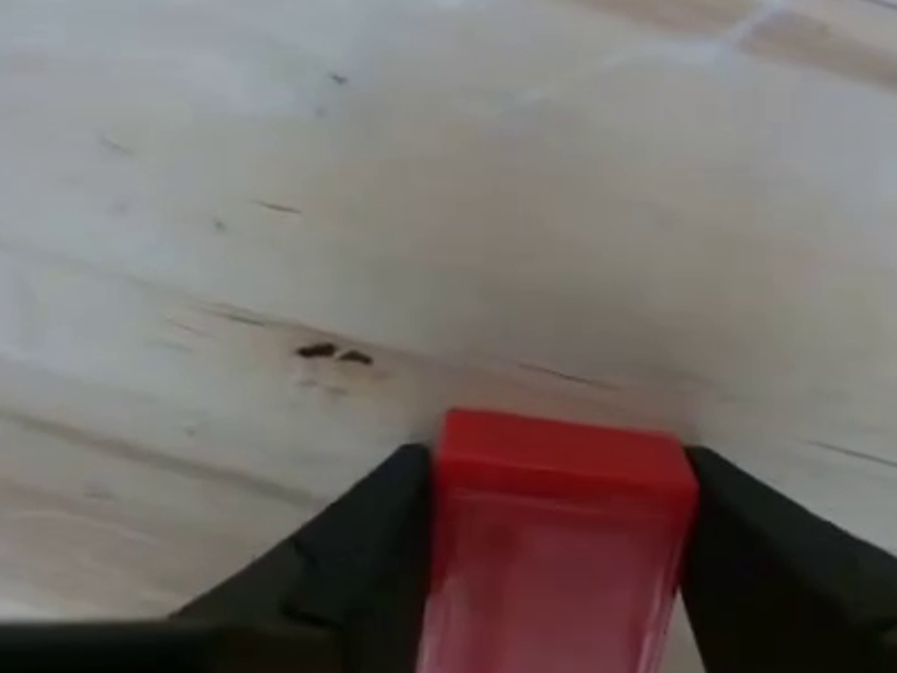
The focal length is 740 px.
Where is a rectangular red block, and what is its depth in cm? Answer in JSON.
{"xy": [565, 497], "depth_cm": 8.9}
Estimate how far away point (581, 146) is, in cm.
8.7
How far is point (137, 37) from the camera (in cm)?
8.5
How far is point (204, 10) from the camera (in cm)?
8.3
